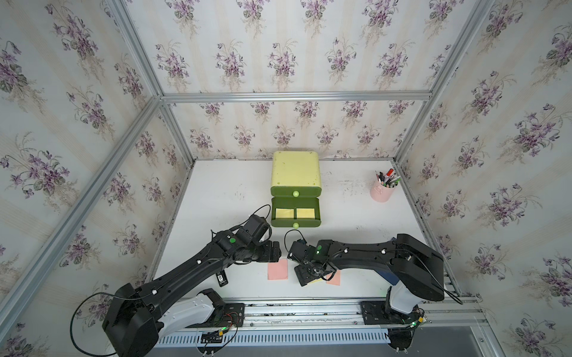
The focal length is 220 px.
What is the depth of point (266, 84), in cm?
95.2
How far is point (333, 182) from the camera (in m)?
1.14
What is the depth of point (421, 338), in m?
0.72
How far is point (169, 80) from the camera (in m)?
0.92
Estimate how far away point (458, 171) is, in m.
0.89
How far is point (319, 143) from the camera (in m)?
1.21
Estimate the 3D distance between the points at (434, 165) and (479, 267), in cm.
44.4
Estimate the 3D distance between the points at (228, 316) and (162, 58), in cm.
99.3
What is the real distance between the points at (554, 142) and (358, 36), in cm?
67.4
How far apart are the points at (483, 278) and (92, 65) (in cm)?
144.7
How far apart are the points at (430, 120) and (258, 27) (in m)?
0.85
